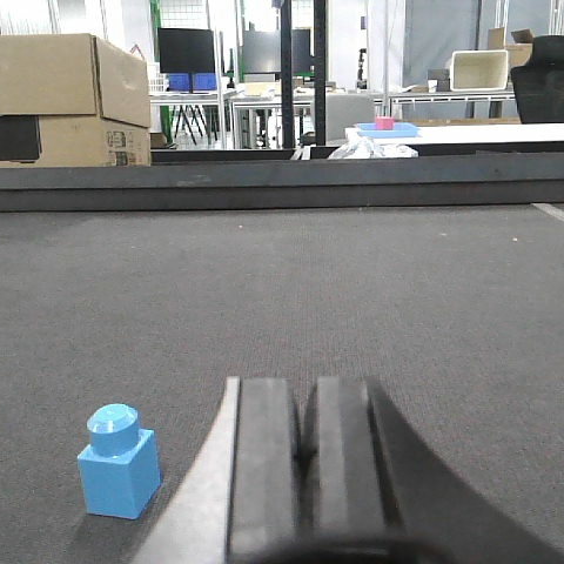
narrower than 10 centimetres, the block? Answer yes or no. Yes.
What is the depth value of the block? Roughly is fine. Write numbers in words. Thirty-two centimetres.
